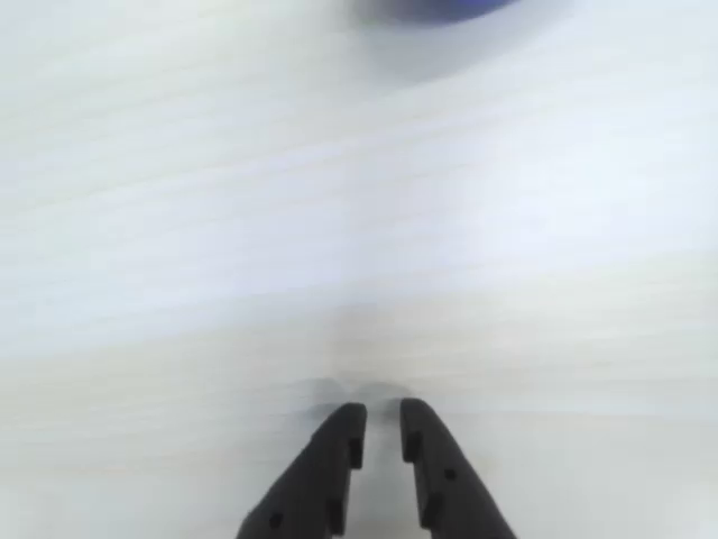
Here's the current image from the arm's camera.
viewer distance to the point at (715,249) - 112mm
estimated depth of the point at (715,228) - 112mm
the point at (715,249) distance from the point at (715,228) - 6mm
